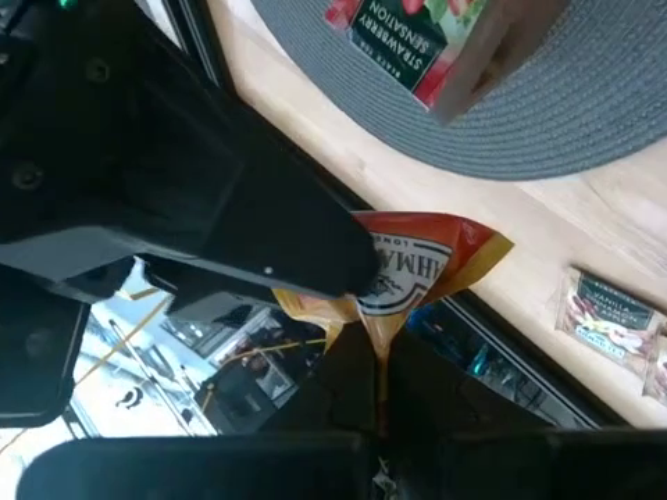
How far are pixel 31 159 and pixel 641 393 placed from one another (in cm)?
38.3

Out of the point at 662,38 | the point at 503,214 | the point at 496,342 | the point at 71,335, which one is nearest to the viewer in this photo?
the point at 71,335

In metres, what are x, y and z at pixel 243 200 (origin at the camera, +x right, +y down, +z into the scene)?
(-0.017, -0.010, 0.087)

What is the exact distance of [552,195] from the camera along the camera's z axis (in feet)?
0.87

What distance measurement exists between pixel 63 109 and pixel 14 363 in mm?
85

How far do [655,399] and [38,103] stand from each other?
38.3 centimetres

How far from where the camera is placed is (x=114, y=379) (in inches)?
135.67

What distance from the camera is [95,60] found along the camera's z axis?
86mm

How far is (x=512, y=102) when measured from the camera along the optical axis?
23.9cm

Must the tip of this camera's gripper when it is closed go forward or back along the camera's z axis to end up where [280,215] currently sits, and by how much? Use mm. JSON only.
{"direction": "back", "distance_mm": 22}

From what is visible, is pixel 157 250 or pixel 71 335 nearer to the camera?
pixel 157 250

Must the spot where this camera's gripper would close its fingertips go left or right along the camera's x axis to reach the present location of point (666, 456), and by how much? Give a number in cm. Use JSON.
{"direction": "right", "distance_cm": 1.7}

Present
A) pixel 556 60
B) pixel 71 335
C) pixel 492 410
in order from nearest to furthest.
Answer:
pixel 492 410 < pixel 71 335 < pixel 556 60

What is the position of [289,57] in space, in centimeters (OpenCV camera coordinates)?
(-3.8, -16.7, 39.2)

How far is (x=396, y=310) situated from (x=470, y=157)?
0.764 feet

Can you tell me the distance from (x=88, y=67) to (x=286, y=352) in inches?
114.67

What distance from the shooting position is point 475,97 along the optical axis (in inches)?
7.80

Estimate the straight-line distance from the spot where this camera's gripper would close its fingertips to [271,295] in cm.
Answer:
3.4

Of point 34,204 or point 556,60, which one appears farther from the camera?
point 556,60

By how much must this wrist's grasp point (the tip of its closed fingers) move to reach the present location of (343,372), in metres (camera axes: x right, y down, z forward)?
(-0.007, 0.000, -0.035)

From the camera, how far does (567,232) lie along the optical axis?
10.83 inches

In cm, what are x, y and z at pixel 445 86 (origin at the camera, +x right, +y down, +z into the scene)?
(4.3, -6.3, 17.3)

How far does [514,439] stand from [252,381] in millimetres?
2919

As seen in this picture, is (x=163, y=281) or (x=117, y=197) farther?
(x=163, y=281)

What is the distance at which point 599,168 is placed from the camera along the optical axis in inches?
8.95

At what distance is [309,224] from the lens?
87 millimetres

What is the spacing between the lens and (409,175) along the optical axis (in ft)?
1.22
